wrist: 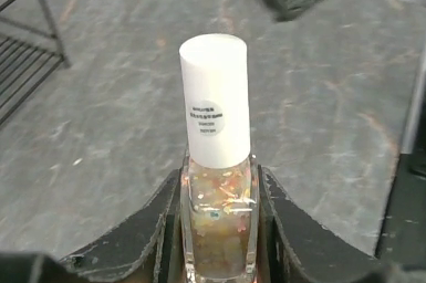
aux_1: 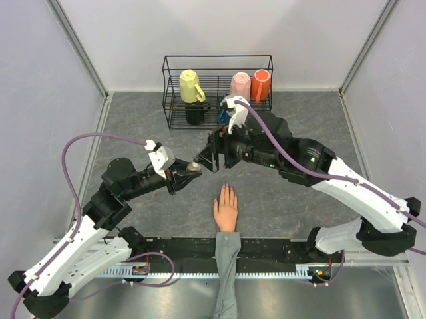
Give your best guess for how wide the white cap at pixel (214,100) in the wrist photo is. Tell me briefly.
That'd be about 0.6 inches.
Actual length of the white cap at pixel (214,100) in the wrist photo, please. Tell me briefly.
Around 1.3 inches, longest side.
